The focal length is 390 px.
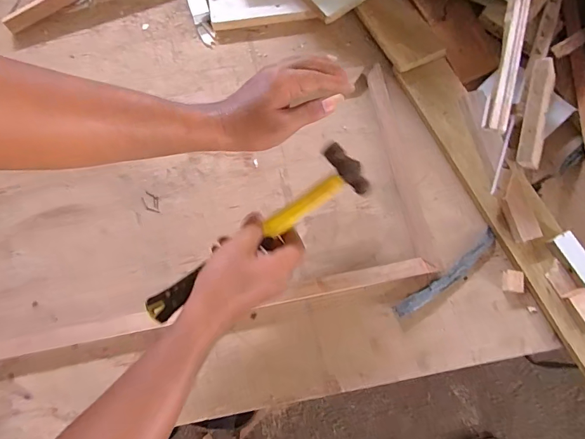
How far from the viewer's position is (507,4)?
1.742 feet

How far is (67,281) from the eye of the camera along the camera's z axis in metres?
0.53

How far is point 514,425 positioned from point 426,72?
1.14 m

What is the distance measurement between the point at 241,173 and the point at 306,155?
0.328ft

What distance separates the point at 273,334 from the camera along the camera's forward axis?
19.92 inches

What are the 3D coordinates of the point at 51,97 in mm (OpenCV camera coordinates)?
(-199, -101, 319)

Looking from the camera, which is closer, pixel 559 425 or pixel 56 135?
pixel 56 135

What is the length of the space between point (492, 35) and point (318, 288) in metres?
0.47

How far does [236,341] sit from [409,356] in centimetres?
22.2

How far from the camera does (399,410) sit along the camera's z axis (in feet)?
3.98

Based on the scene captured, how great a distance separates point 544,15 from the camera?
1.840ft

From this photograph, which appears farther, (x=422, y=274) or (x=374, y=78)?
(x=374, y=78)

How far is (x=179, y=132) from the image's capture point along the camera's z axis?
37.7cm

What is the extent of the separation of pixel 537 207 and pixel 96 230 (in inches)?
23.91

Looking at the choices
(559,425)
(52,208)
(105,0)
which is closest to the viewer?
(52,208)

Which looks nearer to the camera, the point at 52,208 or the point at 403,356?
the point at 403,356

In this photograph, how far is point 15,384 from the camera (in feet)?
1.61

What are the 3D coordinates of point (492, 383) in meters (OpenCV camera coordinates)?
(0.635, 0.522, 1.232)

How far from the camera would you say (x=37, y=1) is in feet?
2.06

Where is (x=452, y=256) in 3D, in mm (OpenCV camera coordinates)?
(217, 50, 526)

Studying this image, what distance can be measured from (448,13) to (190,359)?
602 mm

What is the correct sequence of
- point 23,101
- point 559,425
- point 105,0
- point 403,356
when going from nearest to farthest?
point 23,101 < point 403,356 < point 105,0 < point 559,425

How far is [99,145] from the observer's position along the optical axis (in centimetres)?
35.5
